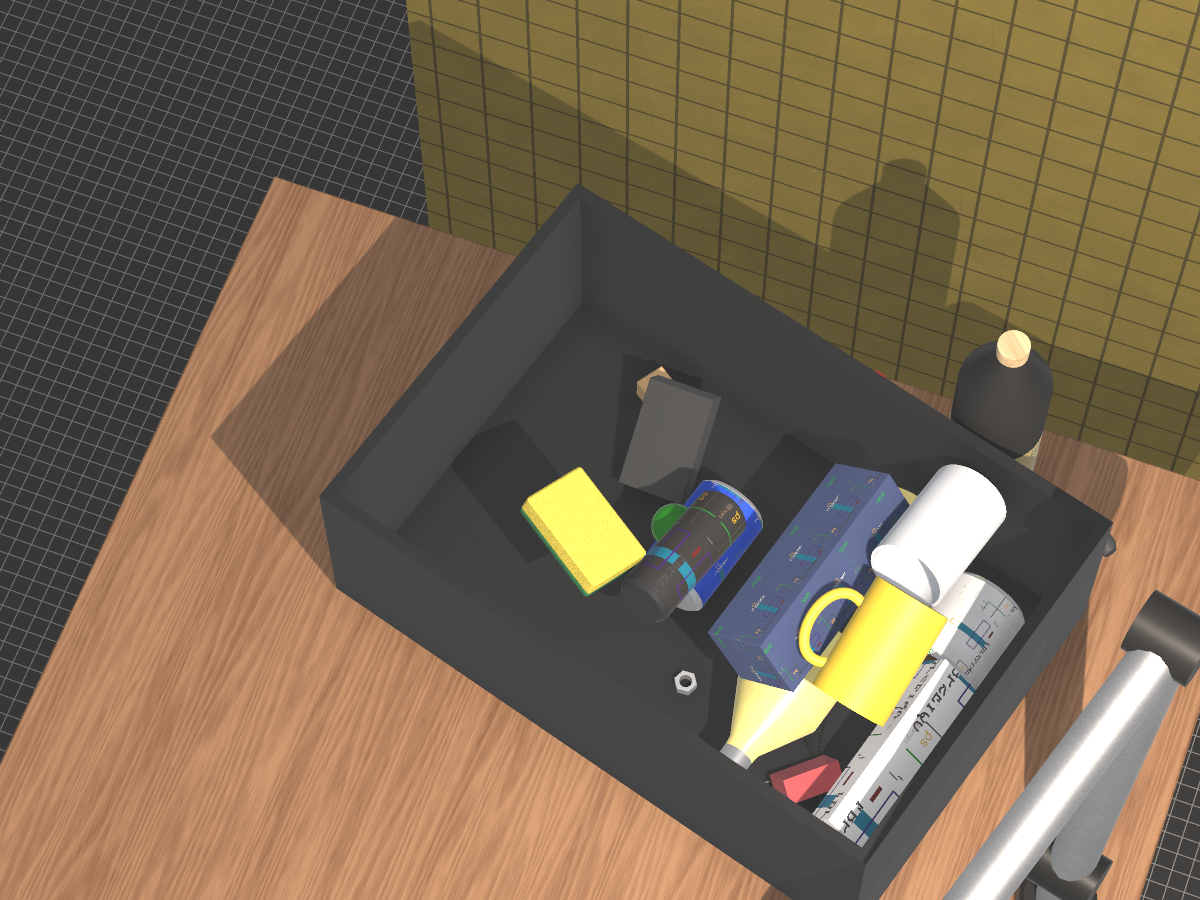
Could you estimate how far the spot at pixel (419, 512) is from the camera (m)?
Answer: 3.48 metres
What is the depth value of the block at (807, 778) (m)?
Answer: 3.31 metres
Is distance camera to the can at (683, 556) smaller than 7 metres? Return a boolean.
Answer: True
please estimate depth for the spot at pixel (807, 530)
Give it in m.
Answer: 3.28 metres
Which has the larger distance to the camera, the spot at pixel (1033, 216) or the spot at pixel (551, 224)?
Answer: The spot at pixel (1033, 216)
